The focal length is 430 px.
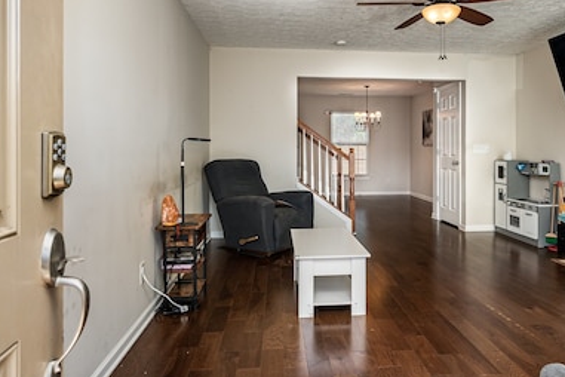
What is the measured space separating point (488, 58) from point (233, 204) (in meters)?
4.06

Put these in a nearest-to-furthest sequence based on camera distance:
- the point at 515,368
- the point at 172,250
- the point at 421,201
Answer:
1. the point at 515,368
2. the point at 172,250
3. the point at 421,201

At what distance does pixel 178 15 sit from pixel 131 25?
1.36m

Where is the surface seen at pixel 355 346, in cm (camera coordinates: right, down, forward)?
(45, 93, 264)

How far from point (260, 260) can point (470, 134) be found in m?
3.45

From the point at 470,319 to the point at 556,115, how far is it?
3333 millimetres

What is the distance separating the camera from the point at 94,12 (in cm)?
206

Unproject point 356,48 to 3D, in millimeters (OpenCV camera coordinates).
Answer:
(991, -1863, 5488)

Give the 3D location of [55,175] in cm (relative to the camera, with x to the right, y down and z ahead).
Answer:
(-40, -3, 83)

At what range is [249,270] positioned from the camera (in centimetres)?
434

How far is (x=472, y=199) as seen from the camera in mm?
5937

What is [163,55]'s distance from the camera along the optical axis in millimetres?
3349

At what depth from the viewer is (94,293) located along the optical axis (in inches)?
87.7

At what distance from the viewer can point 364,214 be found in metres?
7.60

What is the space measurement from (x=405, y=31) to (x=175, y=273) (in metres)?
3.44

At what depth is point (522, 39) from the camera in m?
4.80

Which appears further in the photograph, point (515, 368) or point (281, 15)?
point (281, 15)

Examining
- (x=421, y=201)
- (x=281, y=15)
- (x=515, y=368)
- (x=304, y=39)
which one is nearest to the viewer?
(x=515, y=368)

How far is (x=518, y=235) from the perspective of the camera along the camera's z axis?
5.37 m

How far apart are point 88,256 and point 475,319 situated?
2443 millimetres

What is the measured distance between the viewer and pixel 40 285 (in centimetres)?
81

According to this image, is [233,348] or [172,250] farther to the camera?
[172,250]

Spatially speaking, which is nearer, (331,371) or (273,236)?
(331,371)
